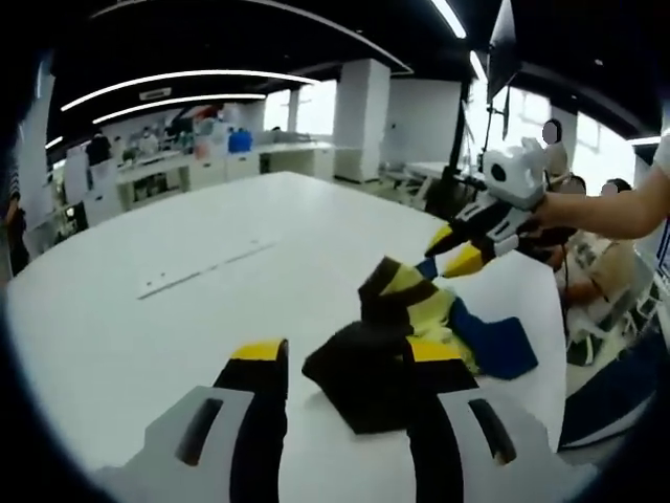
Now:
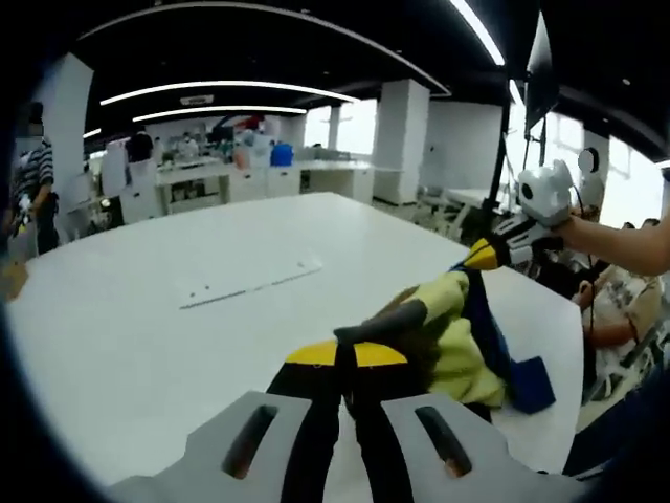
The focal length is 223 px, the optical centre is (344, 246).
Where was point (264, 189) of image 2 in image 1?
[223, 176]
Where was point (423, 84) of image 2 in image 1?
[384, 63]
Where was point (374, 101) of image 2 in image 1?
[334, 82]
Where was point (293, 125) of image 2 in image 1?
[252, 110]
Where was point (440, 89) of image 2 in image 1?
[401, 67]
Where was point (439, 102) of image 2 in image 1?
[400, 80]
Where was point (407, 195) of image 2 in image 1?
[369, 172]
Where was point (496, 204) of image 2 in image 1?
[457, 171]
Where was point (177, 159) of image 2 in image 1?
[138, 157]
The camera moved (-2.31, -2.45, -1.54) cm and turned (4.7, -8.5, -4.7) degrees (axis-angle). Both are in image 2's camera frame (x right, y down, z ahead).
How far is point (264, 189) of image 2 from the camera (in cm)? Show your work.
Match in image 1: (223, 176)
Lens distortion: too large to triangulate
Estimated depth ≈ 214.5 cm
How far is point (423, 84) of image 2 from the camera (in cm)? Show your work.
Match in image 1: (384, 63)
Lens distortion: too large to triangulate
Estimated depth ≈ 345.8 cm
